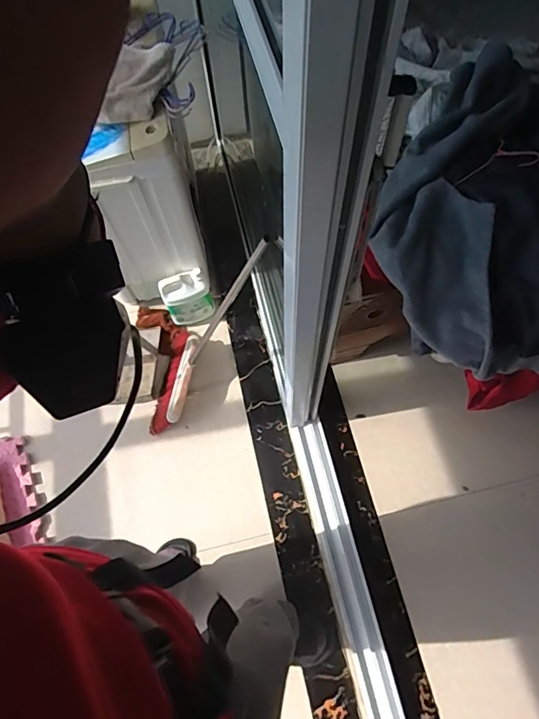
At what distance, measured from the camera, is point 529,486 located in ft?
4.776

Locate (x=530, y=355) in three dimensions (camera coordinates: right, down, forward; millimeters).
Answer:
(602, -11, 1117)

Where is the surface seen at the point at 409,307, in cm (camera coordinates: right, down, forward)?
(32.8, -12.4, 113.2)

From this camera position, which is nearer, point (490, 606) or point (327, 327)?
point (327, 327)

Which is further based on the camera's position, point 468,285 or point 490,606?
point 490,606

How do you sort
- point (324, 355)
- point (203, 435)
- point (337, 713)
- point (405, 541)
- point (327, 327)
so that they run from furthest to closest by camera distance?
point (203, 435) → point (405, 541) → point (337, 713) → point (324, 355) → point (327, 327)

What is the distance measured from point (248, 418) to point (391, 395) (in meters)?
0.466

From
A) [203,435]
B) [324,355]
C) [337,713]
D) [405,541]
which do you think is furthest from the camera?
[203,435]

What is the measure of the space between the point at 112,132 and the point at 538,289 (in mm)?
1033

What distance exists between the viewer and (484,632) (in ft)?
4.370

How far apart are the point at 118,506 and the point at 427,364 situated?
1.077m

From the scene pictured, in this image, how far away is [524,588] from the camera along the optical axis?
54.32 inches

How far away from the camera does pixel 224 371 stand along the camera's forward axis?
164.7 cm

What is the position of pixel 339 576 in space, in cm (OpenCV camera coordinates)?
(19.1, 59.1, 135.8)

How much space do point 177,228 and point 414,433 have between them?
37.67 inches

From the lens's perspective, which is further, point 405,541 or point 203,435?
point 203,435

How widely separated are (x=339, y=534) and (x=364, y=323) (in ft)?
1.974

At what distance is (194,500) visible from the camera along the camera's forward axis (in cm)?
152.1

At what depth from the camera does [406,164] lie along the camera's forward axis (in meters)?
1.208

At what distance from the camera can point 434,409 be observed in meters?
1.545

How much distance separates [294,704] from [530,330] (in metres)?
1.098

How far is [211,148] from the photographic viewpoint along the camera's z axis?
1.995 metres

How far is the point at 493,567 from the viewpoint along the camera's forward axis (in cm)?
140.0
